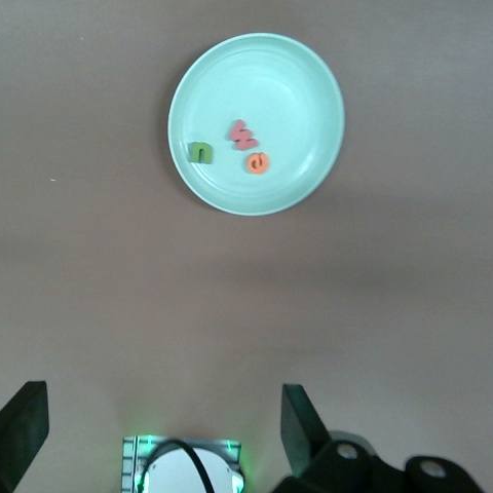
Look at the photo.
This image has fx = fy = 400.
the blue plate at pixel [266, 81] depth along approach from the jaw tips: 30.8 centimeters
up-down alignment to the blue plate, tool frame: 21.3 centimeters up
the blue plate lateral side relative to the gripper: right
